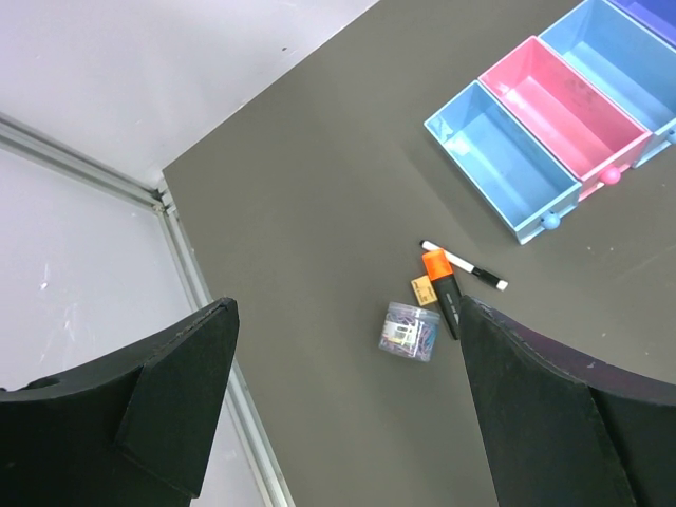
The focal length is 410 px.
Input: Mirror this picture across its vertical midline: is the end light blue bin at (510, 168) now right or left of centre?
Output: left
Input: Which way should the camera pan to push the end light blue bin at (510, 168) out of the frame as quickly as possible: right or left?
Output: left
